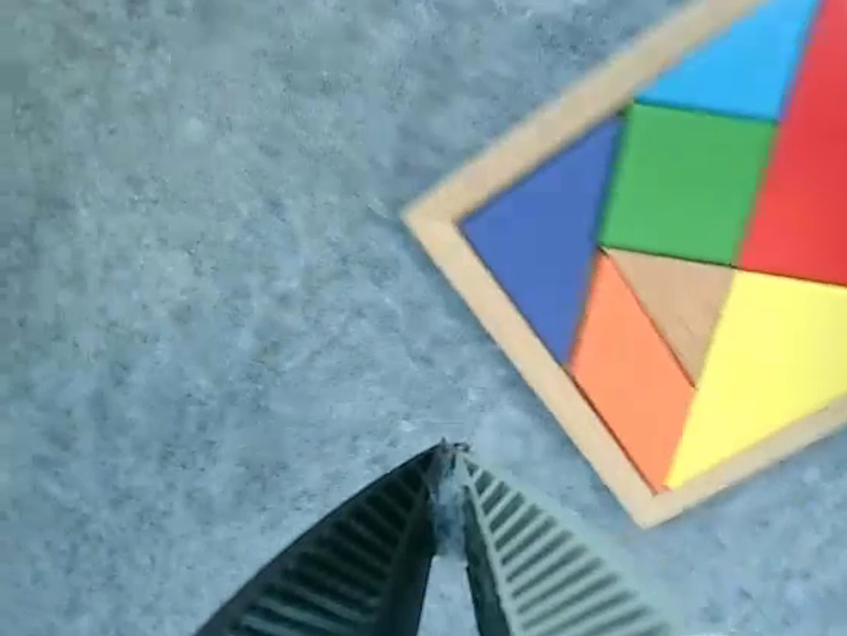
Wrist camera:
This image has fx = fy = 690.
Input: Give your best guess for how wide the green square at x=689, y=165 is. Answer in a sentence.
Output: The width across the green square at x=689, y=165 works out to 1.3 inches.
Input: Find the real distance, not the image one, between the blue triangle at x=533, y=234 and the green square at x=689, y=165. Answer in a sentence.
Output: The real-world distance between the blue triangle at x=533, y=234 and the green square at x=689, y=165 is approximately 1.6 inches.
